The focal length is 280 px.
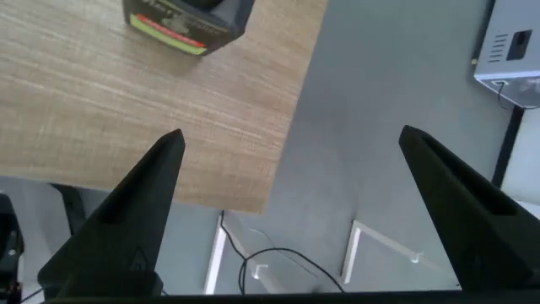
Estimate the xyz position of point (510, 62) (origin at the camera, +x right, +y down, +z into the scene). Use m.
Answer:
(1.361, -0.501, 1.562)

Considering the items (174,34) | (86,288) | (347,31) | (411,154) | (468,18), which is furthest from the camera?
(468,18)

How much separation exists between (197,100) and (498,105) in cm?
233.2

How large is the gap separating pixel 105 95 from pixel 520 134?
264.9cm

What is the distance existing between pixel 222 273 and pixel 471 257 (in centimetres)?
115.0

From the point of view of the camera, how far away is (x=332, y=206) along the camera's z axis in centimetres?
130.8

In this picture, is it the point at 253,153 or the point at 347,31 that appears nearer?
the point at 253,153

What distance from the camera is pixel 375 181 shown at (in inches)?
55.96

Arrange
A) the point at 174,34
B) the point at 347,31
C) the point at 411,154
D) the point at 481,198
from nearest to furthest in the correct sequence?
the point at 481,198 < the point at 411,154 < the point at 174,34 < the point at 347,31

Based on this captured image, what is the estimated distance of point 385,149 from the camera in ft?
4.684

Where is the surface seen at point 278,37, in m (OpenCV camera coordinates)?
(0.007, -0.111, 0.269)

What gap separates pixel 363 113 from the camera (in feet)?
4.362

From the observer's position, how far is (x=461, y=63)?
1.642 m

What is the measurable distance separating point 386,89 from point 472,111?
80.5cm

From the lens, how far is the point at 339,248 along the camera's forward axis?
53.78 inches

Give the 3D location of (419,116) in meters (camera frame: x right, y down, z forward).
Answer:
(0.823, -0.194, 1.522)

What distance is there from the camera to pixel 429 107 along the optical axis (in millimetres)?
1548

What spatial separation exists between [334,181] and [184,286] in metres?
0.773

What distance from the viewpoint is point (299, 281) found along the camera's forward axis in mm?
1286

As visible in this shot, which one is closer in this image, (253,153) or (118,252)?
(118,252)

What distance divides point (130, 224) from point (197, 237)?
105.5 cm

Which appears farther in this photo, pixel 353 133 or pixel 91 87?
pixel 353 133

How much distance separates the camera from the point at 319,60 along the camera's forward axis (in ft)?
3.883
